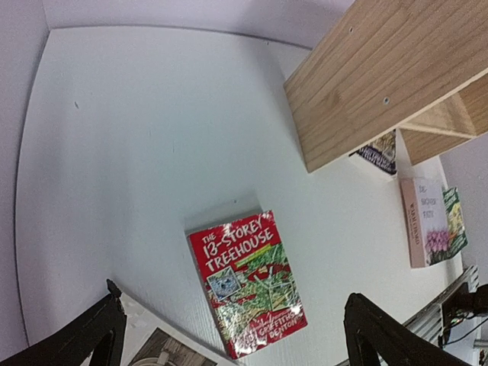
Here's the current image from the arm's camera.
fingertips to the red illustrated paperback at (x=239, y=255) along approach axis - 9 in
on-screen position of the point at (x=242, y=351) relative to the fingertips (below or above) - below
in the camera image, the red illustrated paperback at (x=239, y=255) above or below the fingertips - above
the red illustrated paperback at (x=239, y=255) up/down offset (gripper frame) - 7 in down
